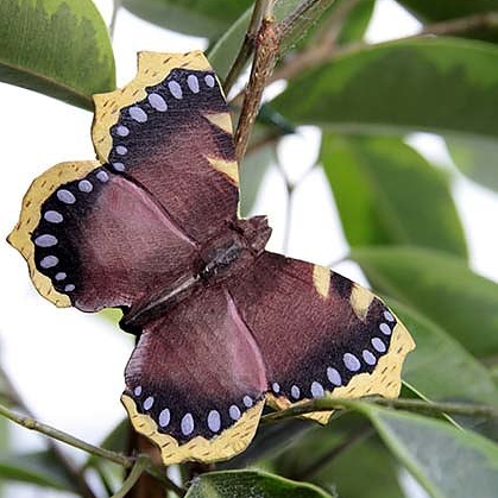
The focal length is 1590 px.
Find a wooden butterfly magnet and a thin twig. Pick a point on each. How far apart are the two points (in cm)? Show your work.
Wooden butterfly magnet: at (197, 272), depth ≈ 34.7 cm
Thin twig: at (50, 430), depth ≈ 34.0 cm
Difference across the image ≈ 4.6 cm
Depth difference = 34.7 - 34.0 = 0.7 cm
Total distance = √(difference across the image² + depth difference²) = √(4.6² + 0.7²) = 4.7 cm
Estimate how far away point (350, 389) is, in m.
0.341
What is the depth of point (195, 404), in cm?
33.6
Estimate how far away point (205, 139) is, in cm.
34.7
